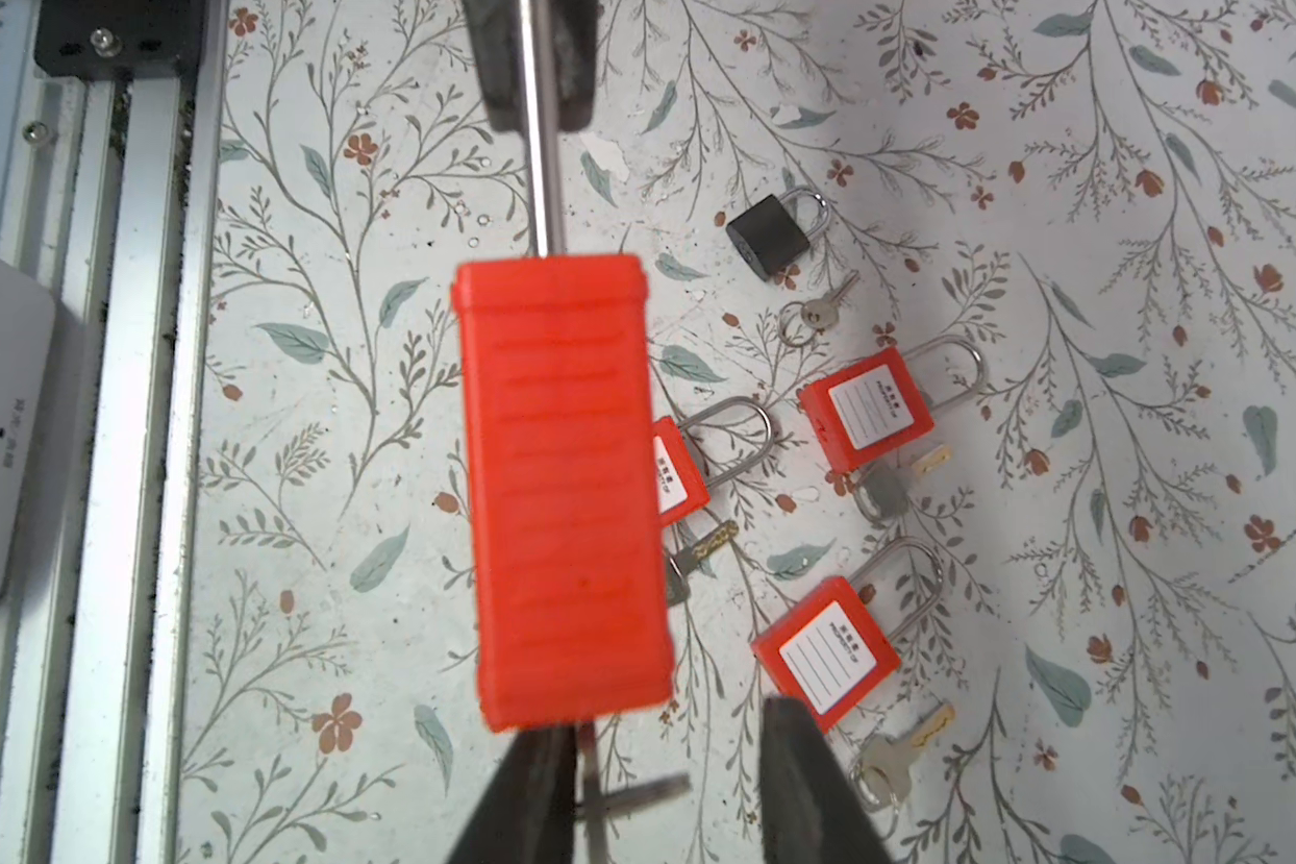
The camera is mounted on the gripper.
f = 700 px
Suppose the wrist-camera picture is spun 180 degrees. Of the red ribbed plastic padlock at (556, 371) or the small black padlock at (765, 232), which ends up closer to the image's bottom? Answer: the small black padlock
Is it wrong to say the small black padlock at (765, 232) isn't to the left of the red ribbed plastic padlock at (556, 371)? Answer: no
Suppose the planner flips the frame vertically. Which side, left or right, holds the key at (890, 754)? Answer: right
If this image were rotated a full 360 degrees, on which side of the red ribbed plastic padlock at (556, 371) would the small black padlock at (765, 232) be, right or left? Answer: right
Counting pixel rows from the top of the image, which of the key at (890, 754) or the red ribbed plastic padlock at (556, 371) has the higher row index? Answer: the key
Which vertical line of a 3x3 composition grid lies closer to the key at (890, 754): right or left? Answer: right
